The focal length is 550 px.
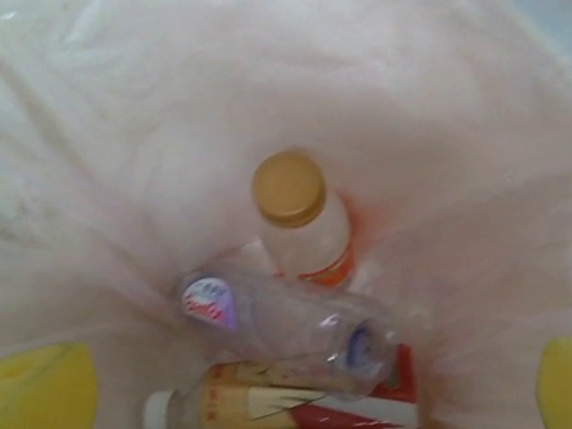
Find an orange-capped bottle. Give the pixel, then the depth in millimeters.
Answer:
(300, 215), 293 millimeters

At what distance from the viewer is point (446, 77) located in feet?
0.629

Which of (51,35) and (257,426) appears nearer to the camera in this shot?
(51,35)

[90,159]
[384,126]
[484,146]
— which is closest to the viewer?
[484,146]

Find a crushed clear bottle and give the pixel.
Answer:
(286, 320)

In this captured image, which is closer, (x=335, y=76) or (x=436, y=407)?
(x=335, y=76)

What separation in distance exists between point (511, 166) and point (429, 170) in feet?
0.194

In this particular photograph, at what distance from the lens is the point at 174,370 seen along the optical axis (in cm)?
39.9

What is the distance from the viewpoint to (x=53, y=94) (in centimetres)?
23.7

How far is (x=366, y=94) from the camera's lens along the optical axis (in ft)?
0.775

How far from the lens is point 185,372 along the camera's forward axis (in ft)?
1.309

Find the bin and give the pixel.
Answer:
(20, 110)

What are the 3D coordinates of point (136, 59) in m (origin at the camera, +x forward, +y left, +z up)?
(0.242, 0.067, 0.070)

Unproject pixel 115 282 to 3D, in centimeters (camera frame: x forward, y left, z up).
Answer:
(32.5, 9.9, -3.9)

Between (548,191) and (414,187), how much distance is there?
0.327ft

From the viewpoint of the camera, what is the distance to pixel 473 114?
0.192 metres

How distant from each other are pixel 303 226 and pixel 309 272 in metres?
0.054

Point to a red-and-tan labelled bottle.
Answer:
(314, 425)

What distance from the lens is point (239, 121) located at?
0.286 metres

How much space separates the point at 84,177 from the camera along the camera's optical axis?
274mm

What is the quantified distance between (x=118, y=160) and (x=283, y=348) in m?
0.148
